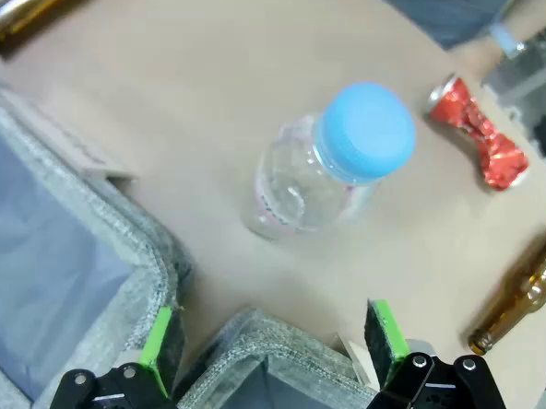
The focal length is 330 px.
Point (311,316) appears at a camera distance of 0.255 m.
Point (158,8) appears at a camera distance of 0.283 m.
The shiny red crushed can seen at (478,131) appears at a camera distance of 0.270 m.
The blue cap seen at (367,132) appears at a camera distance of 0.100 m.
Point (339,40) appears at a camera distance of 0.310 m.
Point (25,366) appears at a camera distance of 0.199 m.
